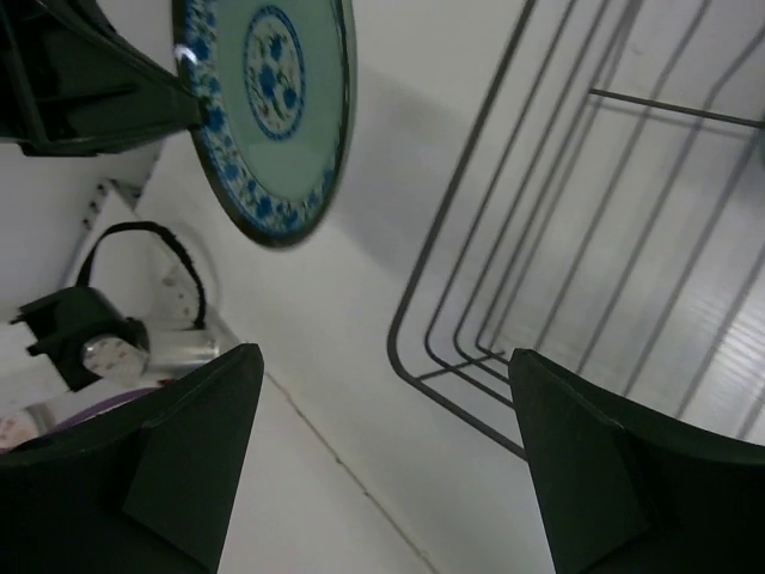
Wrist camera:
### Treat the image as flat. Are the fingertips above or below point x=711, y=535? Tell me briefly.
The fingertips appear above point x=711, y=535 in the image.

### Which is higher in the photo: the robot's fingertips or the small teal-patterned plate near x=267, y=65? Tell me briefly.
The small teal-patterned plate near x=267, y=65 is higher in the photo.

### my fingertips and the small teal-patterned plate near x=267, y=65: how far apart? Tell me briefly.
approx 14 cm

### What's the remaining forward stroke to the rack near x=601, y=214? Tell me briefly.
17 cm more.

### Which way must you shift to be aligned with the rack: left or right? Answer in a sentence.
Pretty sure it's right.

